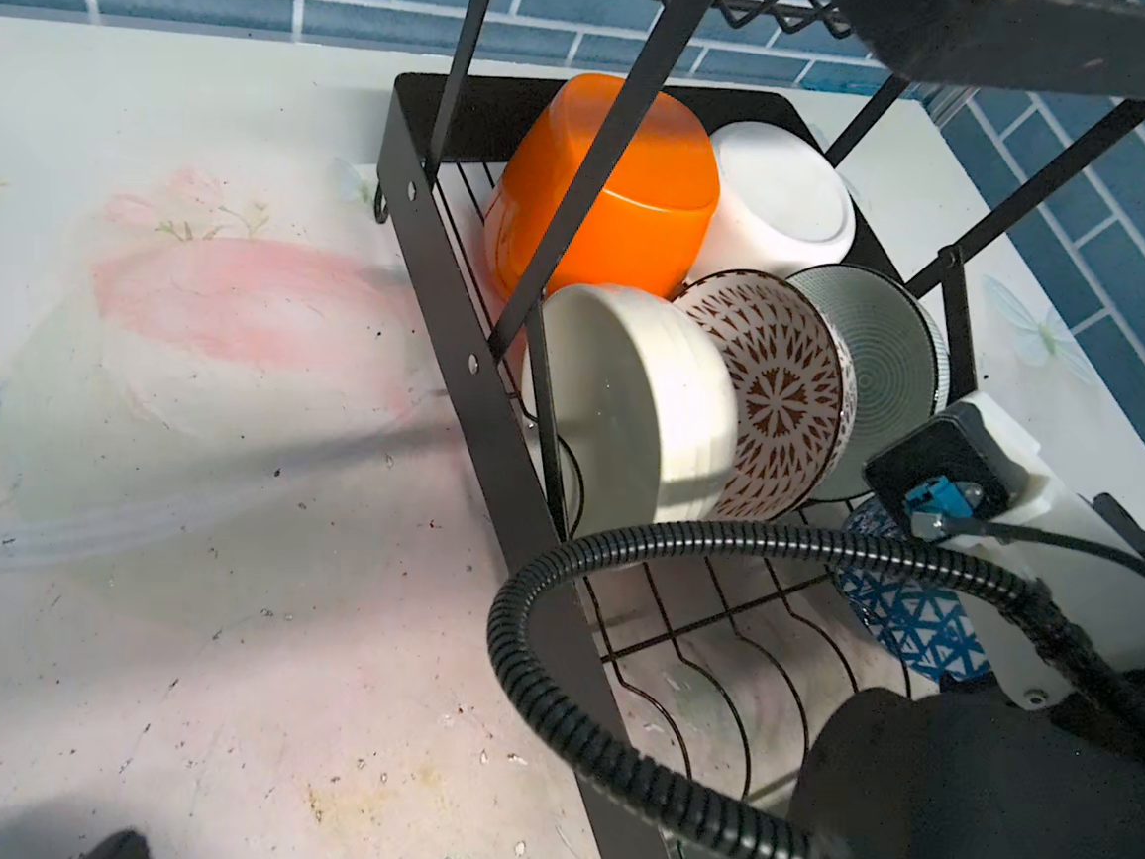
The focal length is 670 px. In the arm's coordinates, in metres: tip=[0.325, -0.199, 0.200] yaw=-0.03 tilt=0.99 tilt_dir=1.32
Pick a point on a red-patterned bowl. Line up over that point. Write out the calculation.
Red-patterned bowl: pixel (776, 385)
Going straight down, the gripper lands at: (323, 833)
Offset right in the picture ≈ 0.171 m
Offset up in the picture ≈ 0.163 m
Picture right, in the arm's axes = (cos(yaw), sin(yaw)) = (cos(-0.03), sin(-0.03)) = (1.000, -0.030)
Picture up, in the arm's axes = (-sin(yaw), cos(yaw)) = (0.030, 1.000)
Move = offset right * picture right + offset up * picture up = 0.171 * (1.000, -0.030) + 0.163 * (0.030, 1.000) = (0.176, 0.158) m
New position = tip + move = (0.325, -0.199) + (0.176, 0.158) = (0.501, -0.041) m
Length of the move = sqrt(0.176^2 + 0.158^2) = 0.237 m
Lined up to begin with (within 0.02 m)? 0.237 >= 0.02, so no
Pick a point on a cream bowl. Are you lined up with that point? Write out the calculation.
Cream bowl: pixel (639, 395)
Going straight down, the gripper lands at: (323, 833)
Offset right in the picture ≈ 0.086 m
Offset up in the picture ≈ 0.130 m
Picture right, in the arm's axes = (cos(yaw), sin(yaw)) = (cos(-0.03), sin(-0.03)) = (1.000, -0.030)
Picture up, in the arm's axes = (-sin(yaw), cos(yaw)) = (0.030, 1.000)
Move = offset right * picture right + offset up * picture up = 0.086 * (1.000, -0.030) + 0.130 * (0.030, 1.000) = (0.090, 0.127) m
New position = tip + move = (0.325, -0.199) + (0.090, 0.127) = (0.415, -0.072) m
Length of the move = sqrt(0.090^2 + 0.127^2) = 0.156 m
Lined up (within 0.02 m)? 0.156 >= 0.02, so no
